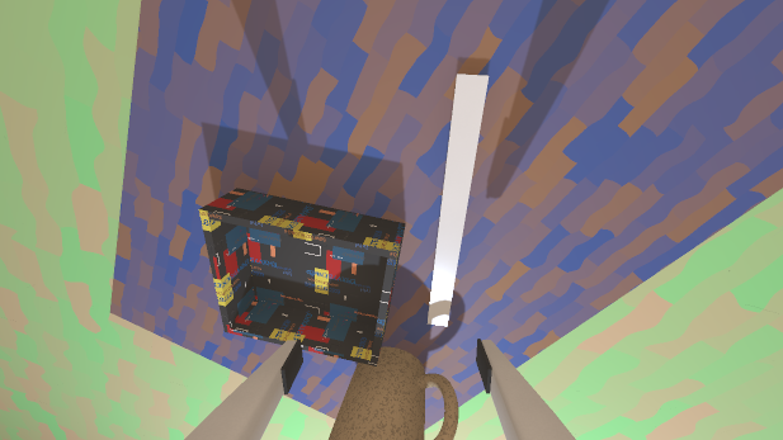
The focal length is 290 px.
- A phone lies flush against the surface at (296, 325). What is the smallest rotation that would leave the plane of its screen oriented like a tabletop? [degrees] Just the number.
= 90
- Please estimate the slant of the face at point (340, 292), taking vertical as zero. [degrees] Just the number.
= 90
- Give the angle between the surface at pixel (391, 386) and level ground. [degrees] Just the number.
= 86
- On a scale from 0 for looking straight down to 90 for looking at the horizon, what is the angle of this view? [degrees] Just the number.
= 29
